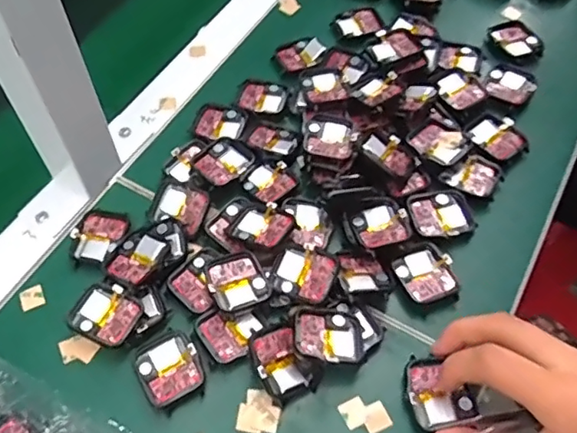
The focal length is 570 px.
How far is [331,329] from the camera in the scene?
1.176 feet

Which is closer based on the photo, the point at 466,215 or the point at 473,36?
the point at 466,215

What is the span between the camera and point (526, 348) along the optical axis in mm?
321

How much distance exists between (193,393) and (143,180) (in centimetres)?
17.3

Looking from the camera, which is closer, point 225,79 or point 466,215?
point 466,215

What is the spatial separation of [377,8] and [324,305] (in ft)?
1.06

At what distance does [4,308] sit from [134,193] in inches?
4.87

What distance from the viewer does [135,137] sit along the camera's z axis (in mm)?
461

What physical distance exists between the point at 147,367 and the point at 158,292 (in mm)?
51

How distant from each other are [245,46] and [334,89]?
0.375 ft

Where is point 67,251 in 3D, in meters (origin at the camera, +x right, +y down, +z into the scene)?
(-0.160, 0.025, 0.399)

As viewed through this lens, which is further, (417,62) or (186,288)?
(417,62)

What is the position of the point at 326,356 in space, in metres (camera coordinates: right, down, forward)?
(0.022, 0.083, 0.342)

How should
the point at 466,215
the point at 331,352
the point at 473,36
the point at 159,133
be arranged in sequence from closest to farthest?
the point at 331,352 → the point at 466,215 → the point at 159,133 → the point at 473,36

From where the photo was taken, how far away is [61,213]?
16.34 inches

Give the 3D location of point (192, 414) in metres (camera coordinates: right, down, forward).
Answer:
(-0.059, 0.121, 0.345)

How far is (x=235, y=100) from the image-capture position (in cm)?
47.5

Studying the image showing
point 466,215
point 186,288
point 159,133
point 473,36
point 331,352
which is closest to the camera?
point 331,352

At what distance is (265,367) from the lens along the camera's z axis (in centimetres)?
34.8

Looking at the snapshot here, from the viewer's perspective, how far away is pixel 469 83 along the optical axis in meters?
0.47

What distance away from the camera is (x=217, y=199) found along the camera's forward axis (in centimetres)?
41.8

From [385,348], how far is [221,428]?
0.376ft

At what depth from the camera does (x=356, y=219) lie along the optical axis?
1.326 ft
